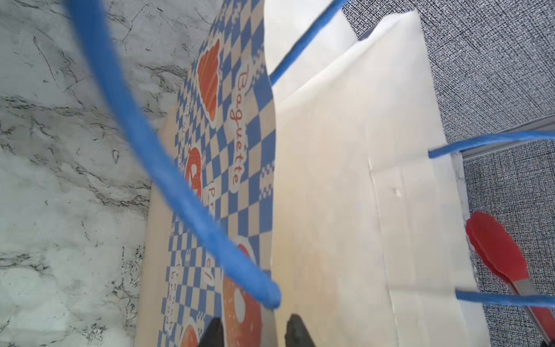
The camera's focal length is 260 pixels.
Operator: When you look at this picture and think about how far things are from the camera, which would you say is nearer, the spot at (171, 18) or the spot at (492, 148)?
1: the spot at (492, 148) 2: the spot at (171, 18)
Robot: 2
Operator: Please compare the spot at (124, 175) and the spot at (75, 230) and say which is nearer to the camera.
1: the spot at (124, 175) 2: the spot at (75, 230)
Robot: 2
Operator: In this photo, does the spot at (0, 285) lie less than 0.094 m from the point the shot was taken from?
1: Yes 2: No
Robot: 2
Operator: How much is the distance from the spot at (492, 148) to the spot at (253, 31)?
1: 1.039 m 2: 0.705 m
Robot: 1
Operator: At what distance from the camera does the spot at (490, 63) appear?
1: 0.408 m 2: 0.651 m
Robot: 2
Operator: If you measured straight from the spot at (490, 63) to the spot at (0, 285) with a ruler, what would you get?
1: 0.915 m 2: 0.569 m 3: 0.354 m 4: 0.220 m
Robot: 1
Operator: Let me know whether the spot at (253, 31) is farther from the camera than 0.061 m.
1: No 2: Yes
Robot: 2
